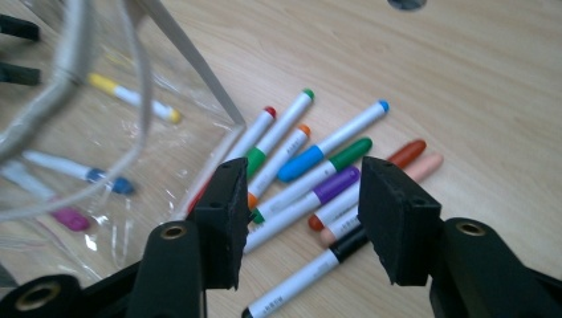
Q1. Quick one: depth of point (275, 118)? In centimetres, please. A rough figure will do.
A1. 31 cm or so.

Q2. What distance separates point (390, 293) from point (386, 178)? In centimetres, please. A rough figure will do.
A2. I'd say 19 cm.

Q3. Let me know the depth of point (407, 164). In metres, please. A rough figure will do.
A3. The camera is 0.27 m from point (407, 164).

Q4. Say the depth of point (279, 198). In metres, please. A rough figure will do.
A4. I'd say 0.26 m.

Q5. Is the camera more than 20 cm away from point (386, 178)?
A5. no

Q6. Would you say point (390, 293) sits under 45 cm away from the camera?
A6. yes

